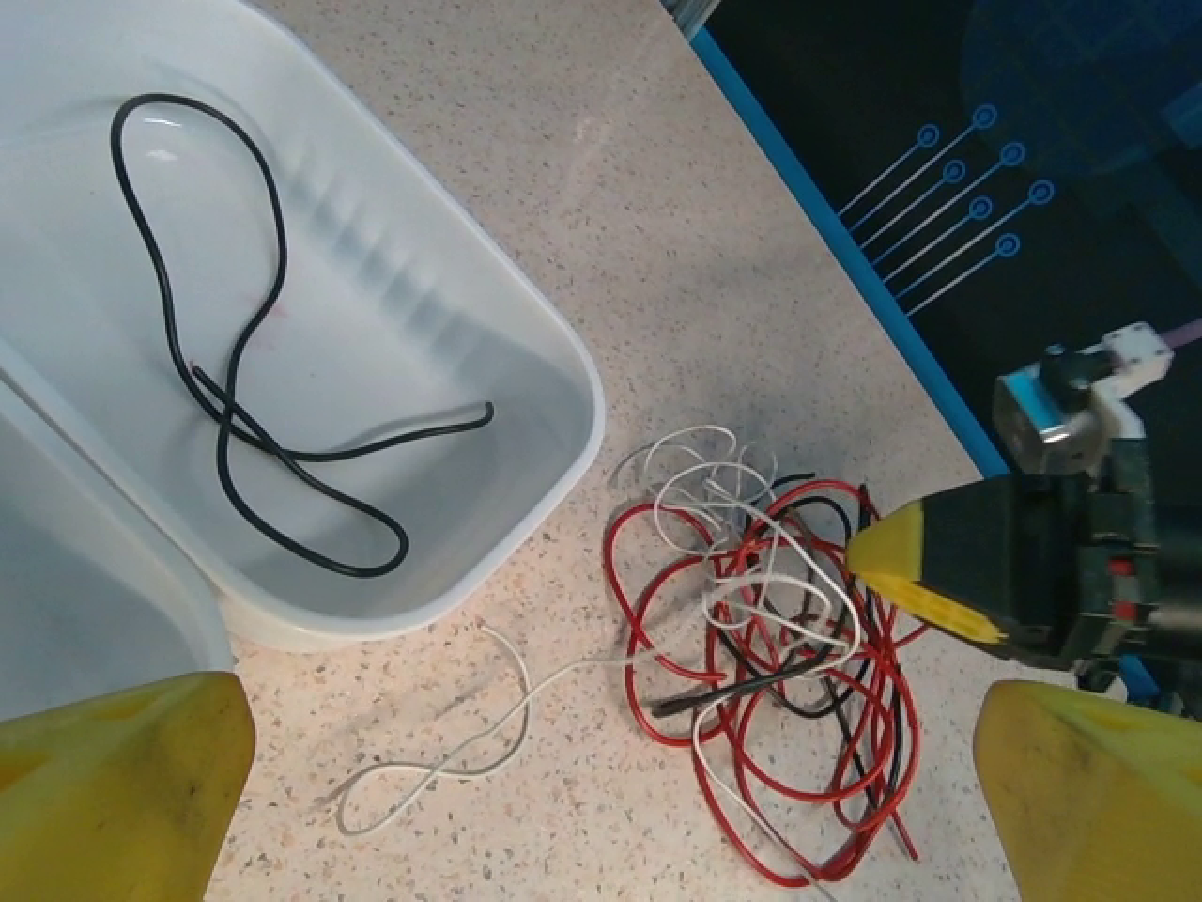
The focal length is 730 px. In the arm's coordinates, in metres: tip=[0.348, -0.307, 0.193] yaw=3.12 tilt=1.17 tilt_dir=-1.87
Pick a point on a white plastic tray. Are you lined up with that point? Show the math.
White plastic tray: at (406, 320)
Where the gripper would land, going straight down: (286, 848)
Offset right in the picture ≈ -0.004 m
Offset up in the picture ≈ 0.203 m
Picture right, in the arm's axes = (cos(yaw), sin(yaw)) = (cos(3.12), sin(3.12)) = (-1.000, 0.022)
Picture up, in the arm's axes = (-sin(yaw), cos(yaw)) = (-0.022, -1.000)
Move = offset right × picture right + offset up × picture up = -0.004 × (-1.000, 0.022) + 0.203 × (-0.022, -1.000) = (0.000, -0.203) m
New position = tip + move = (0.348, -0.307) + (0.000, -0.203) = (0.348, -0.510) m
Distance to move = √(0.000² + (-0.203)²) = 0.203 m
Lined up (within 0.02 m)? 0.203 ≥ 0.02, so no
